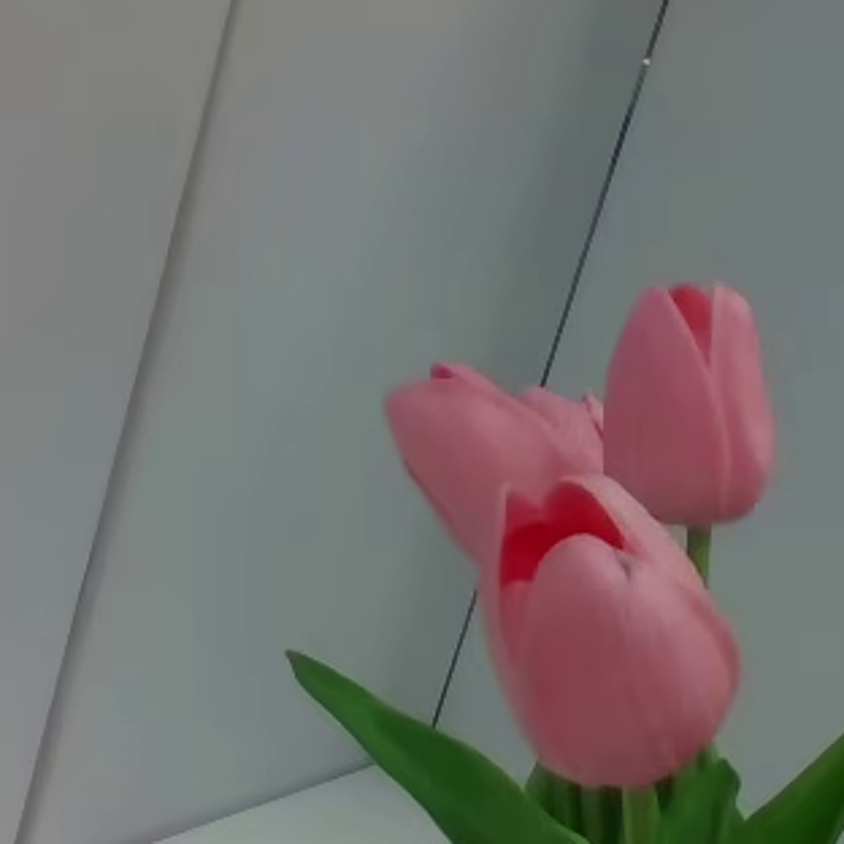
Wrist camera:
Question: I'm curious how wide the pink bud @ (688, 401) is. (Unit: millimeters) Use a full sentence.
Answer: The true width of the pink bud @ (688, 401) is 32 mm.

